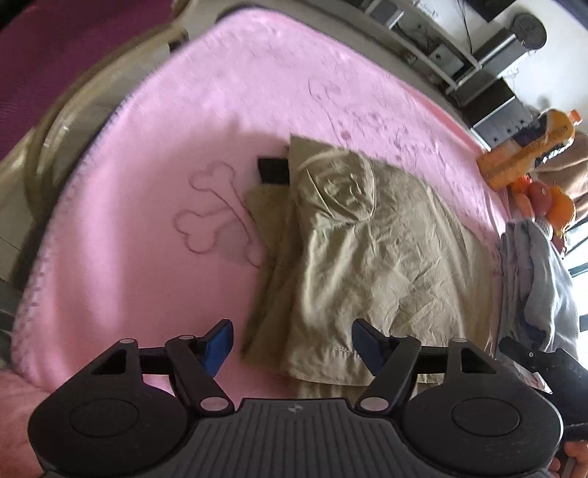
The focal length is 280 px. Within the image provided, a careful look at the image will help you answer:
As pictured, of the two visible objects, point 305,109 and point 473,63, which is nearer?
point 305,109

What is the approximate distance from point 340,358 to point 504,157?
546 mm

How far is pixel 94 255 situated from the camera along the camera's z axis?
137mm

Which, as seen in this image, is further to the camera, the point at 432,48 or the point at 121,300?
the point at 432,48

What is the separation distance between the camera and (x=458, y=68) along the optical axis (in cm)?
149.5

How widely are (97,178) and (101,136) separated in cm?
4.3

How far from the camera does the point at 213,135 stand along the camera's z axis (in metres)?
0.20

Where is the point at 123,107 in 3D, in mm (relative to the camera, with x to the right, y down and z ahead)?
(-151, -132, 175)

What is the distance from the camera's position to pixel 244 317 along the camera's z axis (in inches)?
6.59

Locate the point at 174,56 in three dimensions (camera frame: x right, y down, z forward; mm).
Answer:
(-136, -224, 218)

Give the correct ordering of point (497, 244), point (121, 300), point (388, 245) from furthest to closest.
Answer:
point (497, 244) → point (388, 245) → point (121, 300)

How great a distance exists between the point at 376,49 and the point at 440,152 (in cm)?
178.3

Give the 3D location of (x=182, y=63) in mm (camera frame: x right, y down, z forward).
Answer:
(-122, -209, 219)

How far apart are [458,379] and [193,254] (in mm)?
158

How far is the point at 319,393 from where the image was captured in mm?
148

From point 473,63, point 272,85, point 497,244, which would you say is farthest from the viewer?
point 473,63

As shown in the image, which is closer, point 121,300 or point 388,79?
point 121,300

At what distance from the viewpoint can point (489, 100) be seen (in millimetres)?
1538

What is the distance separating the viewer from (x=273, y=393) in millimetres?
151

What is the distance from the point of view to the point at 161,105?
19.3 centimetres

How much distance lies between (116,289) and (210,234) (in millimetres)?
72

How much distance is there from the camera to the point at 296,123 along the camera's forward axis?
0.827 feet

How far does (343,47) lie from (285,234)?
1.392ft
